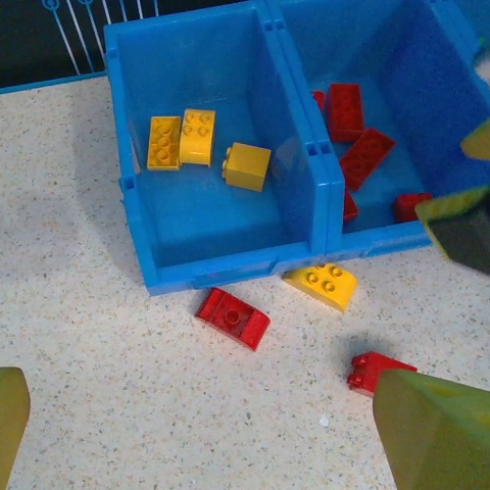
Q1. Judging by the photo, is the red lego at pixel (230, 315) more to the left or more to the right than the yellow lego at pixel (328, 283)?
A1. Left

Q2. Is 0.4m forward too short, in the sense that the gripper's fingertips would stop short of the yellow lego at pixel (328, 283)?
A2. No

